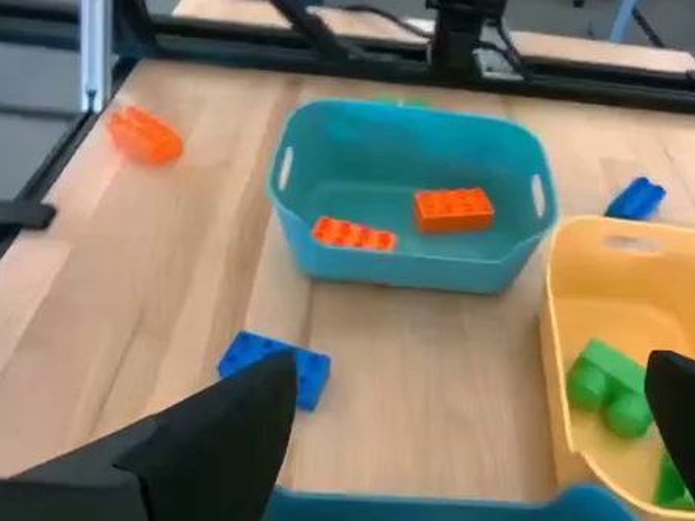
If a sheet slid horizontally across the camera's lens and covered the blue block at <252, 346> before the orange block at <450, 210>, which side did it come in from, left or right? Answer: left
In a NumPy image array indexed as img[row, col] with row 0 at the top, is the row index of the blue block at <252, 346> larger than that of the orange brick at <360, 235>? Answer: yes
Is the horizontal gap from the green block at <673, 498> to the left edge bigger than half the image width? Answer: yes
If I tell a helper to swap the blue block at <252, 346> with the orange block at <450, 210>, in which direction would they carry the orange block at <450, 210> across the image, right or left? Answer: left
Printed on a clear overhead transparency and flipped over, which side of the green block at <673, 498> would the orange brick at <360, 235> show up on, right or left? Answer: right
